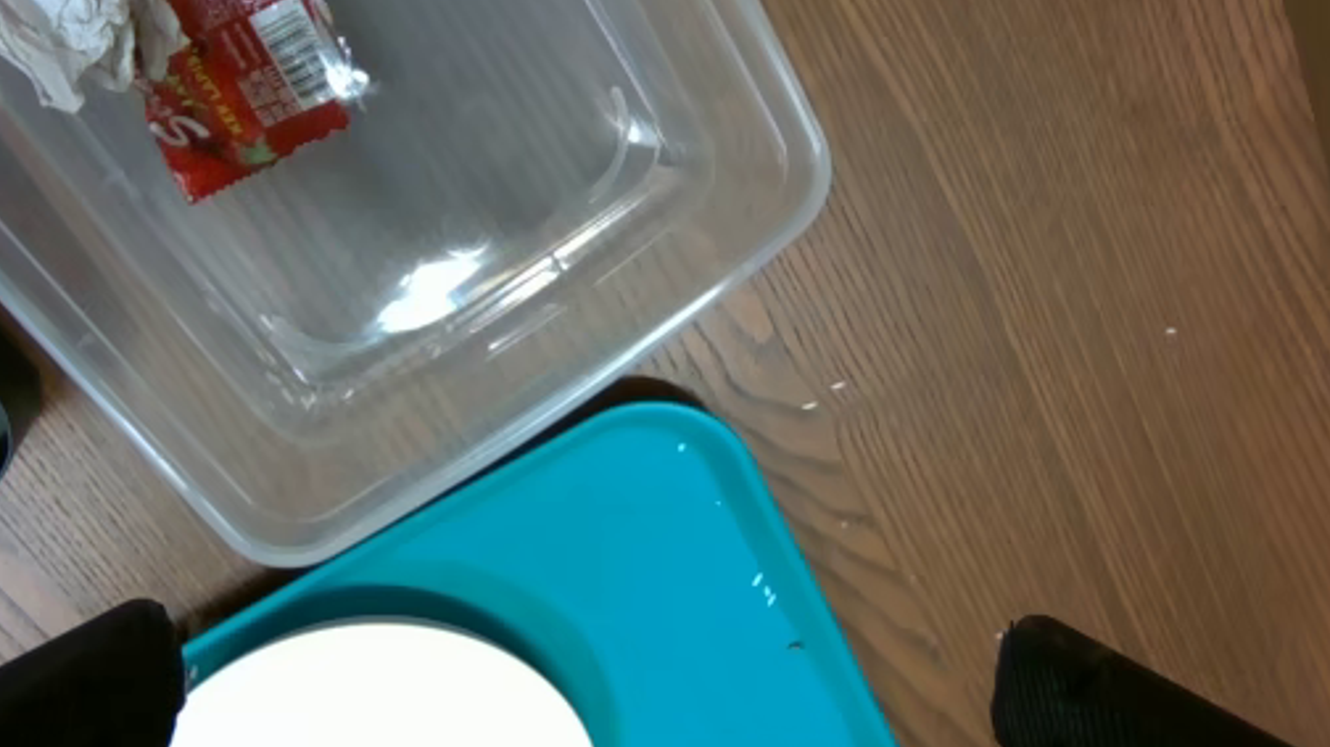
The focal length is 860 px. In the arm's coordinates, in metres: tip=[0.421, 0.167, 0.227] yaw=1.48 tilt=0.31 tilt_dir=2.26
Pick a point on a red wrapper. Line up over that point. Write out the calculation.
Red wrapper: at (257, 91)
Spot straight below the gripper: (452, 288)
Offset right in the picture ≈ -0.059 m
Offset up in the picture ≈ 0.067 m
Picture right, in the arm's axes = (cos(yaw), sin(yaw)) = (cos(1.48), sin(1.48)) = (0.091, 0.996)
Picture up, in the arm's axes = (-sin(yaw), cos(yaw)) = (-0.996, 0.091)
Move = offset right × picture right + offset up × picture up = -0.059 × (0.091, 0.996) + 0.067 × (-0.996, 0.091) = (-0.072, -0.053) m
Goal = tip + move = (0.421, 0.167) + (-0.072, -0.053) = (0.349, 0.114) m
Distance to move = √((-0.072)² + (-0.053)²) = 0.089 m
Already lined up (within 0.02 m)? 0.089 ≥ 0.02, so no
